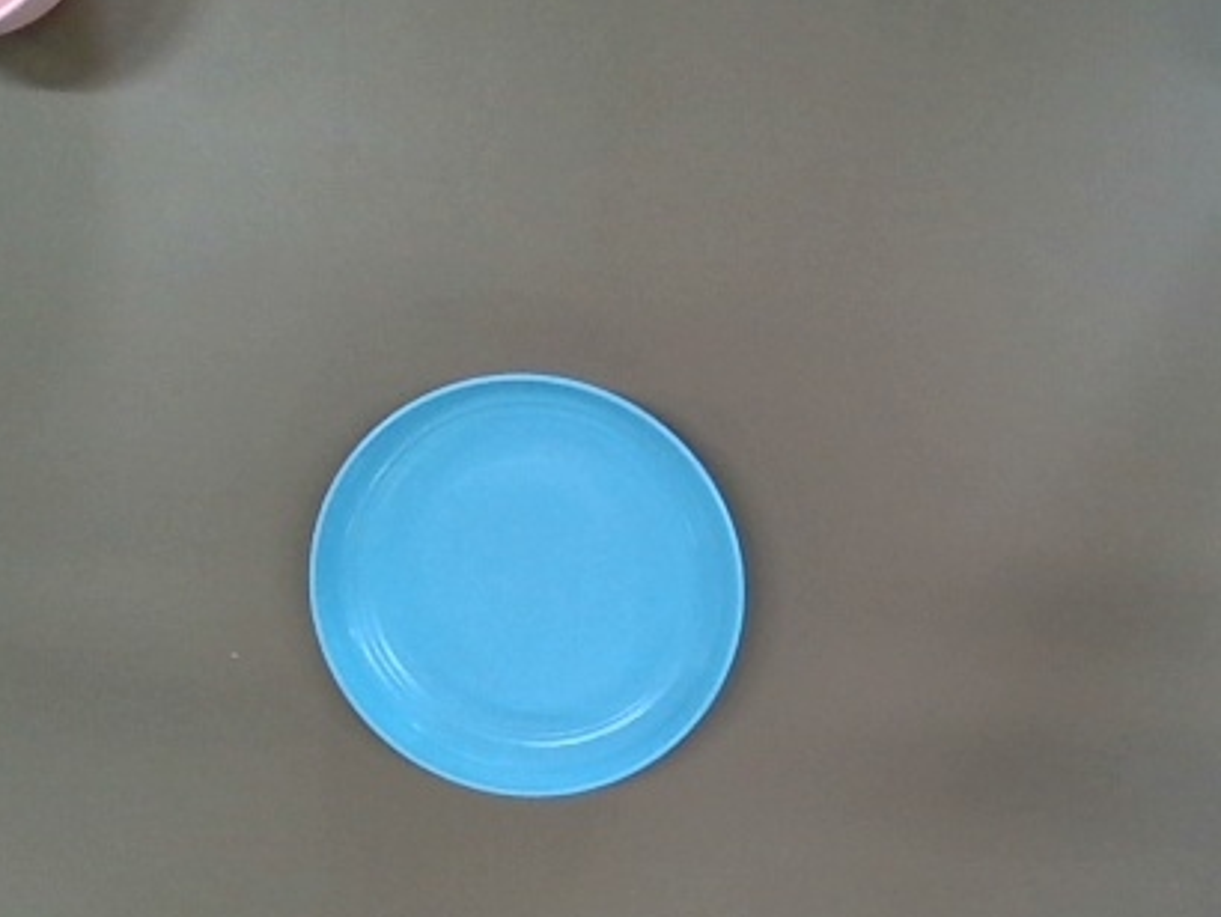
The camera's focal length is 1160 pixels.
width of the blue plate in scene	0.200 m.
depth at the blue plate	0.543 m.
